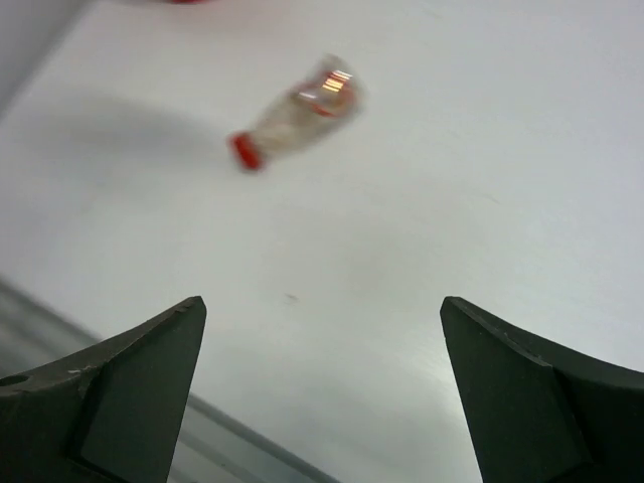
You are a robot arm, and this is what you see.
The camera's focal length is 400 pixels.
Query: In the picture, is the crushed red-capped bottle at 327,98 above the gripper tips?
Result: yes
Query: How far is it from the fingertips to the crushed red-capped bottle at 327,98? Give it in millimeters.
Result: 309
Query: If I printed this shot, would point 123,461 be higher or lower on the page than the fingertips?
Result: lower
